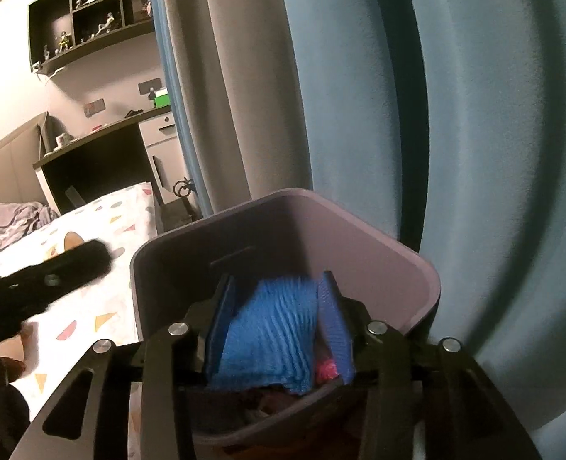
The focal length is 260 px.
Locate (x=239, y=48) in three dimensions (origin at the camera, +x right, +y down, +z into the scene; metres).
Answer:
(-0.056, -0.236, 0.270)

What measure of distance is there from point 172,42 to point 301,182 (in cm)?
33.4

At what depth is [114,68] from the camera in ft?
4.213

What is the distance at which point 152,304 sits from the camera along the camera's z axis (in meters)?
0.233

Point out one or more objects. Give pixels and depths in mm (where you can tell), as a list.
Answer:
- blue foam net [273, 329]
- grey-lilac trash bin [422, 275]: 200 mm

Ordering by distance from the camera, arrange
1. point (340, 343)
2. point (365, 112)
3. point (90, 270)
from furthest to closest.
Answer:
point (90, 270) → point (365, 112) → point (340, 343)

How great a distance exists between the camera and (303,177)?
0.362 meters

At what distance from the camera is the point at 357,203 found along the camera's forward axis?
10.27 inches

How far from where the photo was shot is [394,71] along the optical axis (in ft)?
0.548

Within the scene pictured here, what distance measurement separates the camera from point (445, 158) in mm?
149

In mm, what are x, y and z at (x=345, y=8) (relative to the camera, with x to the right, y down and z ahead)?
(53, -178, 145)

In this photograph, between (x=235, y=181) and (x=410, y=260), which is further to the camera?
(x=235, y=181)

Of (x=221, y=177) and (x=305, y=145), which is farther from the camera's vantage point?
(x=221, y=177)

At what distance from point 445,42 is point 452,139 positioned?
6.3 centimetres

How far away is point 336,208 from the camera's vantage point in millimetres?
293

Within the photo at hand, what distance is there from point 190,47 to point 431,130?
390 mm

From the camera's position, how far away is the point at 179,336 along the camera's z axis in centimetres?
7.1

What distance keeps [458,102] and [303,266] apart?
1.063 ft
